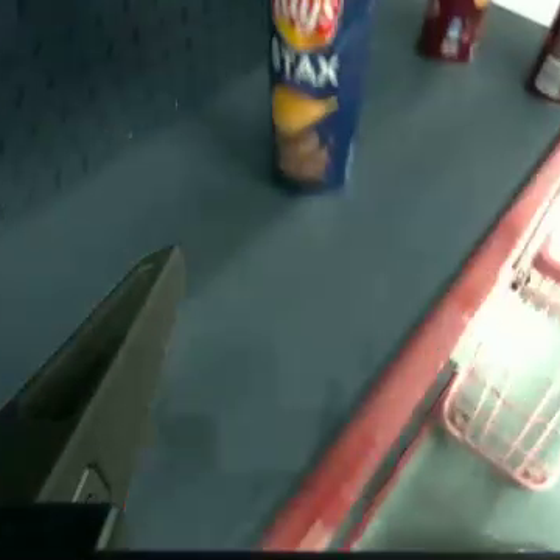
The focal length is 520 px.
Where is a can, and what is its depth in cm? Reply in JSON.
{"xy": [321, 28], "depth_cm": 30.1}
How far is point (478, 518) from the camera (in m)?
1.139
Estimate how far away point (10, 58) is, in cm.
33.5
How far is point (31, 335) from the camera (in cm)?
34.1
